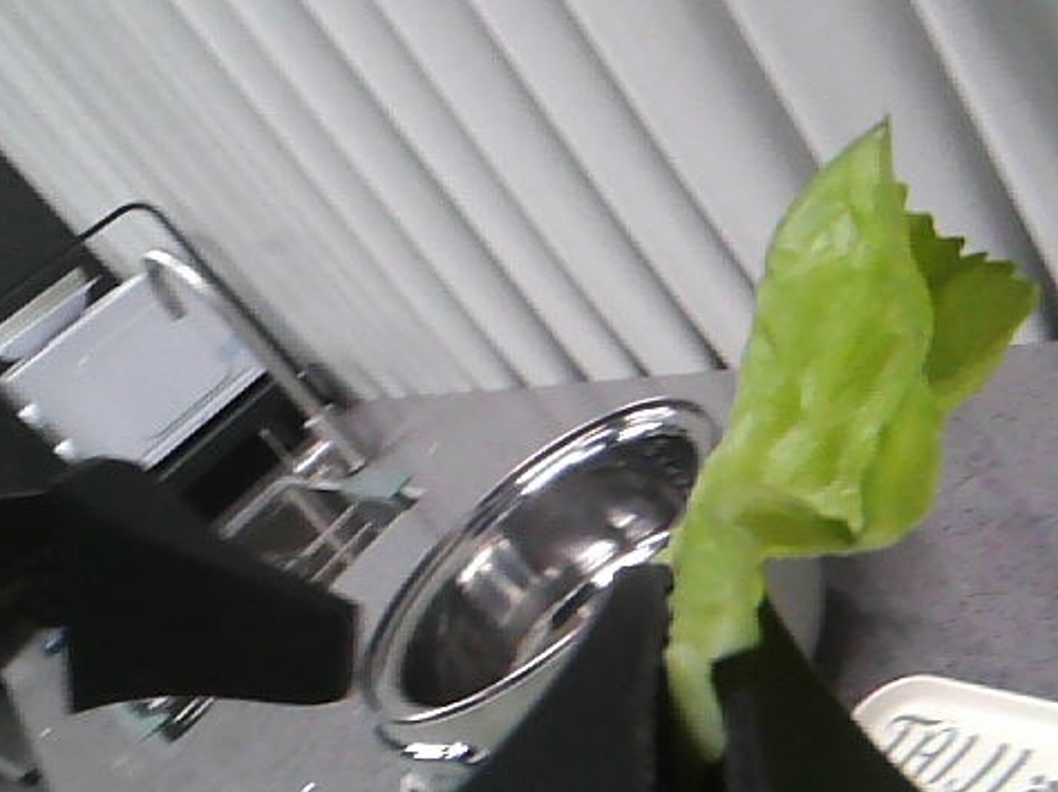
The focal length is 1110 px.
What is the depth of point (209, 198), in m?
1.379
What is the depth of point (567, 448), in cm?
70.6
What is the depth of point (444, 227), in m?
1.144
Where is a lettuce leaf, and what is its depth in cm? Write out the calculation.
Pixel: (882, 325)
Edges: (732, 408), (929, 510)
Size in the image = sqrt((929 - 732)^2 + (510 - 408)^2) = 222 px
Real size ≈ 2.4 cm
Depth = focal length * real size / size in the image = 1110 * 2.4 / 222 = 12.0 cm
